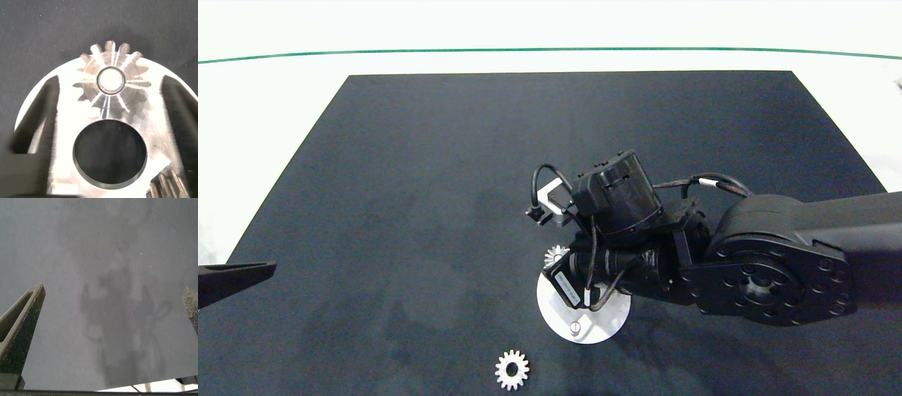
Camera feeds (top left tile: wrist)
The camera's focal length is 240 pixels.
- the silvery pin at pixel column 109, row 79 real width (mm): 14
